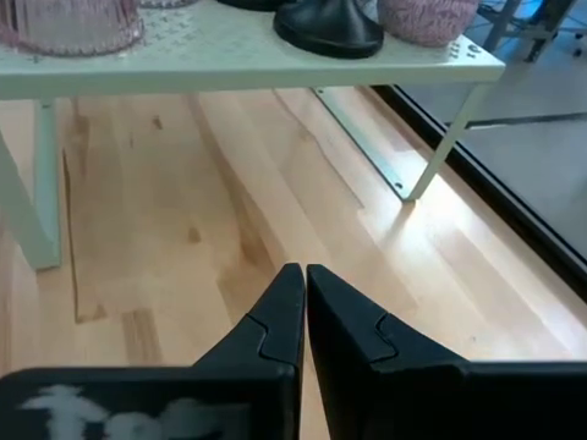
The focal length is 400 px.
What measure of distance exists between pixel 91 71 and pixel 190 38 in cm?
6.1

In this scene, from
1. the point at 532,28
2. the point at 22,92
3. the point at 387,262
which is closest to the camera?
the point at 22,92

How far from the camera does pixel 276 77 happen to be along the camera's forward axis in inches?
8.08

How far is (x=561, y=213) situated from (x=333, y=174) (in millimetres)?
1927

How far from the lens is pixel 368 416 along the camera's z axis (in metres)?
0.06

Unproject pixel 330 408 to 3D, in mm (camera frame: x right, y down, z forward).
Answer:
(8, 39, 83)

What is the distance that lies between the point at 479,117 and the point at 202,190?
244.2cm

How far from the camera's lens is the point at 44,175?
297mm

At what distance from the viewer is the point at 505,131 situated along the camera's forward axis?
7.656 ft

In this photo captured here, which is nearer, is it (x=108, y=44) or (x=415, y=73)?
(x=108, y=44)

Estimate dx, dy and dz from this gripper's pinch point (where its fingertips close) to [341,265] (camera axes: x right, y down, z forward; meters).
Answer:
(0.030, 0.016, 0.188)

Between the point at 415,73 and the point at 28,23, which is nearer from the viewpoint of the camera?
the point at 28,23

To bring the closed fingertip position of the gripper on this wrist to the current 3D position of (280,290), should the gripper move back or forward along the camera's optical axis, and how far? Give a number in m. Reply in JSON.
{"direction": "back", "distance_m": 0.022}

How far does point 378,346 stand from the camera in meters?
0.06

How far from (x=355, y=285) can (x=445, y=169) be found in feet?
0.64

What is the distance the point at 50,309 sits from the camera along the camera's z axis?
22.9 cm

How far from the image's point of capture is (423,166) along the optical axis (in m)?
0.41

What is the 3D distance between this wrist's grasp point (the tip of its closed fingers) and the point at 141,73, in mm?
130

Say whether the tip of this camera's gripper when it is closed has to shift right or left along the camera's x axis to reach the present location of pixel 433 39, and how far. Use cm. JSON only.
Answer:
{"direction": "right", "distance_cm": 8.5}

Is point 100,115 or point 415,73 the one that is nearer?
point 415,73

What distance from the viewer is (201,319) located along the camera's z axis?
244mm

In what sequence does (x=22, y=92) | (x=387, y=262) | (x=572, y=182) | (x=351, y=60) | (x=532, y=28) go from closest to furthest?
(x=22, y=92)
(x=351, y=60)
(x=387, y=262)
(x=572, y=182)
(x=532, y=28)

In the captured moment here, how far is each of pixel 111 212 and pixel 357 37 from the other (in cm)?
20.7

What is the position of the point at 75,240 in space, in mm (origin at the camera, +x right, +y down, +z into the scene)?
(-151, 14, 265)

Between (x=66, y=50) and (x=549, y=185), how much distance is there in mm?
2310

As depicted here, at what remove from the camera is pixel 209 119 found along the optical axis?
15.51 inches

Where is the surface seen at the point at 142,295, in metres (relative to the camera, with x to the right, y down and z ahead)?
(-0.096, 0.048, 0.247)
